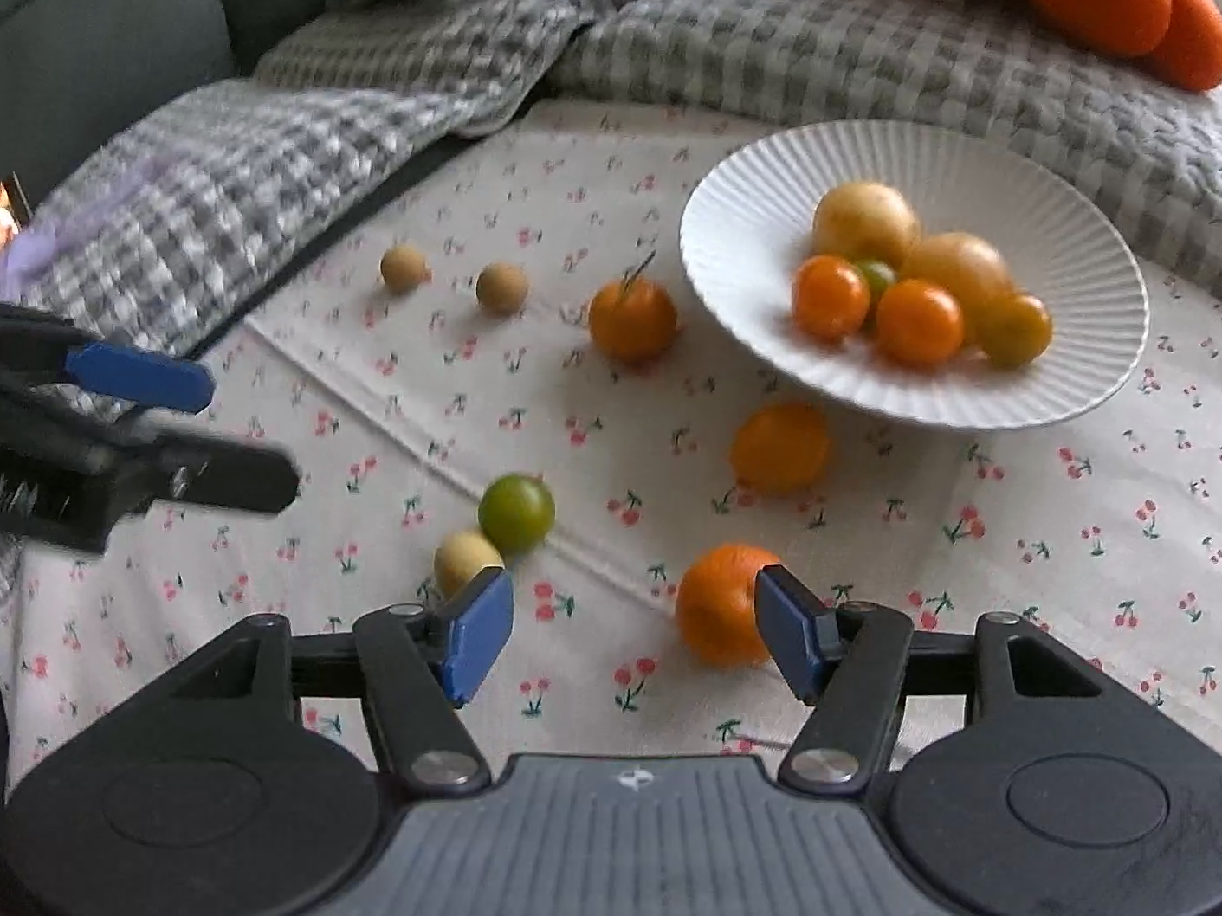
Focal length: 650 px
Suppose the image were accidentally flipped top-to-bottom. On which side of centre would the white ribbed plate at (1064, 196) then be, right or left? right
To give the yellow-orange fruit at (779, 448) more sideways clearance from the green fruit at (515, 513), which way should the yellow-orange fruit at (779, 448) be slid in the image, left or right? right
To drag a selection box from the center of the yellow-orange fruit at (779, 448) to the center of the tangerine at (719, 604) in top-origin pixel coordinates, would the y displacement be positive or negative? positive
